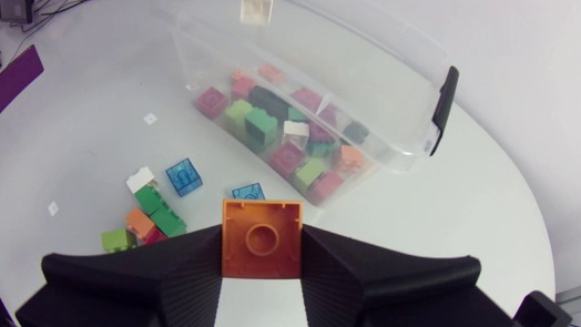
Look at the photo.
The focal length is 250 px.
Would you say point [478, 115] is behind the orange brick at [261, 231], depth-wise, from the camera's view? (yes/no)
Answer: Yes
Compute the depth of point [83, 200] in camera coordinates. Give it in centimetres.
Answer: I'd estimate 24.3cm.
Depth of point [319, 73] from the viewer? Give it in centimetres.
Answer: It's 33.9cm away.
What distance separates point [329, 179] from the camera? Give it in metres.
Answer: Close to 0.228m.
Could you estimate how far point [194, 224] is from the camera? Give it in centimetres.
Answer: It's 26.2cm away.
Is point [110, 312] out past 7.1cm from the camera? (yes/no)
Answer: No
